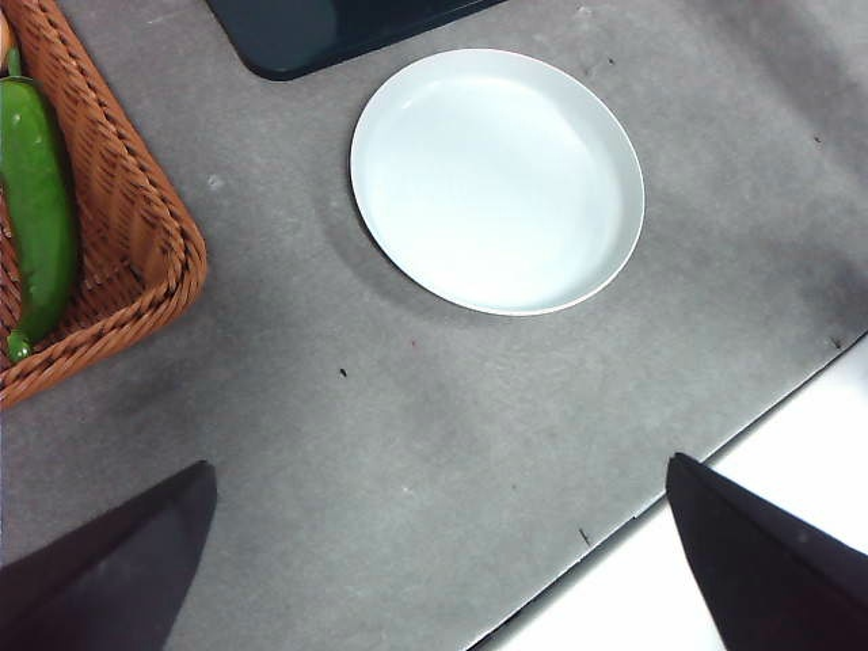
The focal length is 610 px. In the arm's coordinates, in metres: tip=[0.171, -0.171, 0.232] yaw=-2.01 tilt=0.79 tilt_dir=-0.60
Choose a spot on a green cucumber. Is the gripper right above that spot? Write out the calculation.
Green cucumber: pixel (34, 204)
Where the gripper would land: (381, 550)
Gap right in the picture ≈ -0.180 m
Gap up in the picture ≈ 0.156 m
Picture right, in the arm's axes = (cos(yaw), sin(yaw)) = (cos(-2.01), sin(-2.01)) = (-0.425, -0.905)
Picture up, in the arm's axes = (-sin(yaw), cos(yaw)) = (0.905, -0.425)
Move = gap right · picture right + gap up · picture up = -0.180 · (-0.425, -0.905) + 0.156 · (0.905, -0.425) = (0.218, 0.097) m
Goal = tip + move = (0.171, -0.171) + (0.218, 0.097) = (0.389, -0.074) m
Length of the move = √(0.218² + 0.097²) = 0.239 m
Lined up (within 0.02 m)? 0.239 ≥ 0.02, so no
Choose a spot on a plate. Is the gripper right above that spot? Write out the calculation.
Plate: pixel (498, 181)
Where the gripper would land: (381, 550)
Gap right in the picture ≈ 0.064 m
Gap up in the picture ≈ 0.223 m
Picture right, in the arm's axes = (cos(yaw), sin(yaw)) = (cos(-2.01), sin(-2.01)) = (-0.425, -0.905)
Picture up, in the arm's axes = (-sin(yaw), cos(yaw)) = (0.905, -0.425)
Move = gap right · picture right + gap up · picture up = 0.064 · (-0.425, -0.905) + 0.223 · (0.905, -0.425) = (0.175, -0.153) m
Goal = tip + move = (0.171, -0.171) + (0.175, -0.153) = (0.346, -0.324) m
Length of the move = √(0.175² + (-0.153)²) = 0.232 m
Lined up (within 0.02 m)? 0.232 ≥ 0.02, so no
